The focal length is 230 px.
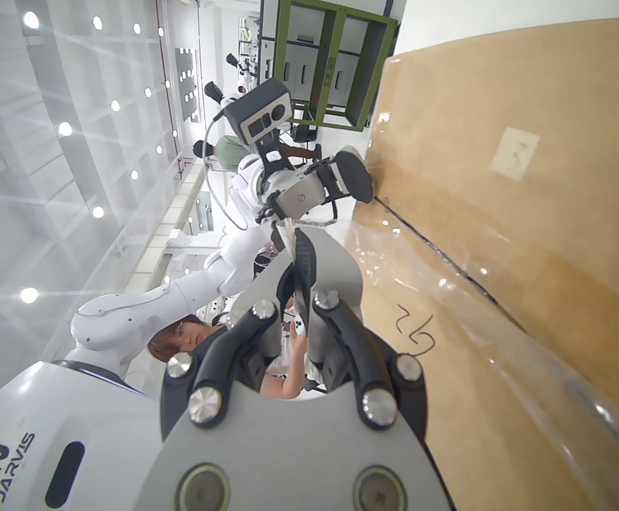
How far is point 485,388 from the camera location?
0.365 ft

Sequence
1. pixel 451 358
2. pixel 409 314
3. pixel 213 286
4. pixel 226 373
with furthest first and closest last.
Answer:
pixel 213 286, pixel 409 314, pixel 451 358, pixel 226 373

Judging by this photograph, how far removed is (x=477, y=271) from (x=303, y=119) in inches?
73.76

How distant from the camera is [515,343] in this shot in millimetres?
97

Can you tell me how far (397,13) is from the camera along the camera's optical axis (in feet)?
4.307

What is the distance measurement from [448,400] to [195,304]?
1.754ft

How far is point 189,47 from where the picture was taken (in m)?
4.977

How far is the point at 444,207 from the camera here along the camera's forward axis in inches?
5.44

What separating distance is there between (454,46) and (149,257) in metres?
6.209

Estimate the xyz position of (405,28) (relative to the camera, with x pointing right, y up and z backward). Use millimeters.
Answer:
(196, 394, -385)

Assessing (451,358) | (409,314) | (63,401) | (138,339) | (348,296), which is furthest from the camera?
(138,339)

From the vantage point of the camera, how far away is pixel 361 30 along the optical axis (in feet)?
4.409

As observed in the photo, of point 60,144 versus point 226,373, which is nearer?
point 226,373

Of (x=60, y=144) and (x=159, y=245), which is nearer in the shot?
(x=60, y=144)

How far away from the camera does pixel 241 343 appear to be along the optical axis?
0.238 ft

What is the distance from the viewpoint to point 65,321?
11.238 ft

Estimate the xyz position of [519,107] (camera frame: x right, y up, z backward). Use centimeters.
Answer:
(9.5, 5.9, -8.8)

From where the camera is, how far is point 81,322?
39.9 centimetres

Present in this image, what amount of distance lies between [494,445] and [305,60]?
1969 millimetres

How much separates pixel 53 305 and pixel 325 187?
491.8cm

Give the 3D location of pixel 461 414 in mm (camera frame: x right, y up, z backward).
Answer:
(96, -99, -125)

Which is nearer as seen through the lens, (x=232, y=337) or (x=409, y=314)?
(x=232, y=337)

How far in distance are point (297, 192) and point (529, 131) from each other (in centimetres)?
20.2
